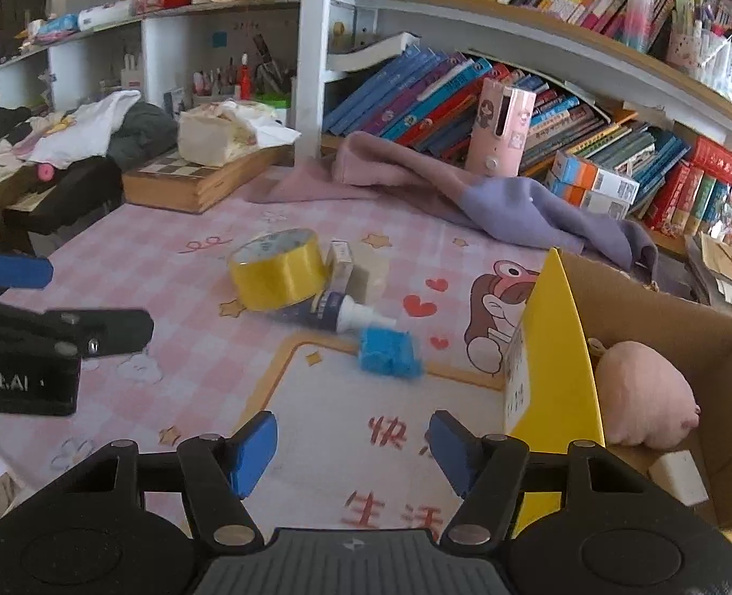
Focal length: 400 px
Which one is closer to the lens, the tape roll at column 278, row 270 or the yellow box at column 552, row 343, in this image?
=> the yellow box
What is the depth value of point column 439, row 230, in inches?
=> 20.8 inches
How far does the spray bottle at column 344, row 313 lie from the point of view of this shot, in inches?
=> 13.0 inches
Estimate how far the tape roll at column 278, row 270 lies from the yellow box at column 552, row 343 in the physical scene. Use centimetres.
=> 21.0 centimetres
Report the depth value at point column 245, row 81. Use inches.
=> 24.0 inches
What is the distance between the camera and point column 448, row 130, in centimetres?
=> 62.7 centimetres
